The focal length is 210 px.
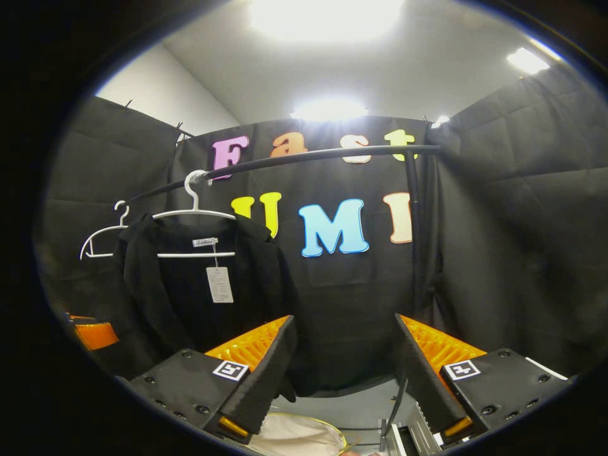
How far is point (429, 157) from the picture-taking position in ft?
3.19

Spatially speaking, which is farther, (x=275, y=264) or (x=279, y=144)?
(x=279, y=144)

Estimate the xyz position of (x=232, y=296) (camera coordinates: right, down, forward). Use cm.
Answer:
(-16.8, 16.8, 41.4)

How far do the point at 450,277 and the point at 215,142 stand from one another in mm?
1675

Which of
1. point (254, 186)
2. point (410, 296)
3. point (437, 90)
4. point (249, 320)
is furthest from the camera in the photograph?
point (437, 90)

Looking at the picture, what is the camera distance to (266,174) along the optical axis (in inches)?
44.79

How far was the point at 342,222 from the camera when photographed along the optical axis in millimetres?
1002

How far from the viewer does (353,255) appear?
3.157 ft

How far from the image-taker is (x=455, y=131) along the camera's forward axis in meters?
0.79

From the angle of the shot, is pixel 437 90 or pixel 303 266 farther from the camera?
pixel 437 90

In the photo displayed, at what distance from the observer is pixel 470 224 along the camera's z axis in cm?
67.8

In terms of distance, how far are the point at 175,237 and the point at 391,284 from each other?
927 mm

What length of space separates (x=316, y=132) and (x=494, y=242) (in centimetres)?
118.2

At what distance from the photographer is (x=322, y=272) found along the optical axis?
3.207ft

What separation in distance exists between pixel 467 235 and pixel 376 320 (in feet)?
2.16

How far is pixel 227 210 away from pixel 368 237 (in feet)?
2.63

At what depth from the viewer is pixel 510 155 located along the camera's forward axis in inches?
16.68

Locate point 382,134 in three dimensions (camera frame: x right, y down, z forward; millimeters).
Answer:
(459, -676, 1084)

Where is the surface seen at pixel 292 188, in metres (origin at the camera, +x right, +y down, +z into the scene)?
(-0.069, -0.244, 1.098)

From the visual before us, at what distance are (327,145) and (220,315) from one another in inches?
43.67

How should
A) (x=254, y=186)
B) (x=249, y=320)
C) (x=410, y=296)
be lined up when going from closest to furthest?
(x=249, y=320) < (x=410, y=296) < (x=254, y=186)

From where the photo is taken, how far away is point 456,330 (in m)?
0.65

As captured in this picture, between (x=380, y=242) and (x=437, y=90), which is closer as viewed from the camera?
(x=380, y=242)
